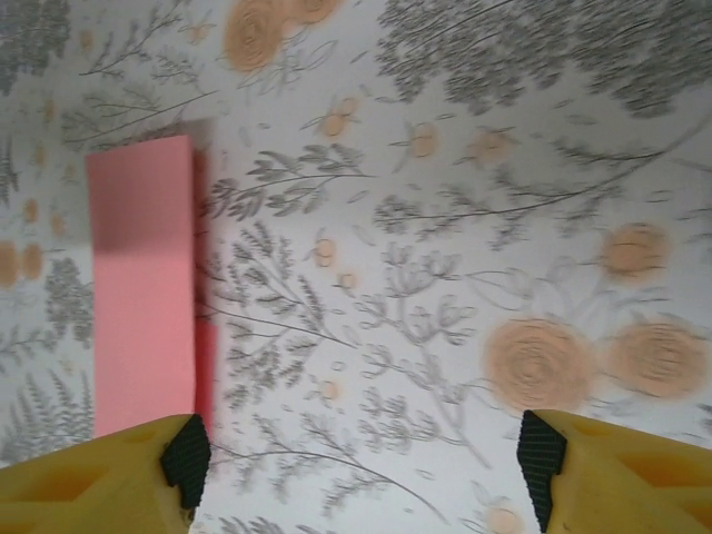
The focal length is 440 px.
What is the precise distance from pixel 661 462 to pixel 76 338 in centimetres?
34.9

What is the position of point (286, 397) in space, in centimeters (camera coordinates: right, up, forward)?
(-3.8, -6.8, 22.6)

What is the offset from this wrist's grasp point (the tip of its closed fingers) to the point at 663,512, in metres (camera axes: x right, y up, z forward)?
(0.038, 0.004, -0.038)

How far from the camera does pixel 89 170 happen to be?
284 millimetres

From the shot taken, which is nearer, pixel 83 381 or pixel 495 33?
pixel 495 33

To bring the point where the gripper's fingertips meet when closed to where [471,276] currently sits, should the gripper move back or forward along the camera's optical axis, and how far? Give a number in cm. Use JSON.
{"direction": "forward", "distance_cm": 8.9}

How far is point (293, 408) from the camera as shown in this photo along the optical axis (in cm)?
22.4

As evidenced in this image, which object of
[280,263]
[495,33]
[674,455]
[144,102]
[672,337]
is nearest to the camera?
[674,455]

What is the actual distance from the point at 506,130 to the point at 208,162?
6.48 inches

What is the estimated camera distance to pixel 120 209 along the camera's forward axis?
270mm

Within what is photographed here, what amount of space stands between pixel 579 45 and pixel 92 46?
31.0 centimetres

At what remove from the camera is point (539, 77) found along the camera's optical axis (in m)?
0.170

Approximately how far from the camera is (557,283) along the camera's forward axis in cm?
16.7

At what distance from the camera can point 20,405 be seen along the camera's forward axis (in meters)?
0.345

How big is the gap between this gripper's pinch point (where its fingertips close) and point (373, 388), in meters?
0.112

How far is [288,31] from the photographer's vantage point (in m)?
0.224

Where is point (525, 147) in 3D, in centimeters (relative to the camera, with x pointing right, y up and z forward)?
(6.6, 4.7, 17.2)

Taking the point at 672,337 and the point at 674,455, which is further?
the point at 672,337

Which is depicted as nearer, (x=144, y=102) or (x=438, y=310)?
(x=438, y=310)

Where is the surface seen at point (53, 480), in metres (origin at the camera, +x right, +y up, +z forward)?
(-0.049, -0.034, 0.069)

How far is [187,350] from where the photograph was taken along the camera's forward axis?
246 mm

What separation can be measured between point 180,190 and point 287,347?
0.108 metres

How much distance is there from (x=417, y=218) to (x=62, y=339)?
0.936 feet

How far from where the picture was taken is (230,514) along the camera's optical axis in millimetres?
243

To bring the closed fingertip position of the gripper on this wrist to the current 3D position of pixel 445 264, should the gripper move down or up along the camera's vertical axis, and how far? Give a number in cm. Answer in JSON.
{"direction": "up", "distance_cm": 3.7}

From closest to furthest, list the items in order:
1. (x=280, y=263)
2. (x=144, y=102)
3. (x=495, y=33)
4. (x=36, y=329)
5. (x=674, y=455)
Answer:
1. (x=674, y=455)
2. (x=495, y=33)
3. (x=280, y=263)
4. (x=144, y=102)
5. (x=36, y=329)

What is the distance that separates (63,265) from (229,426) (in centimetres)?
18.6
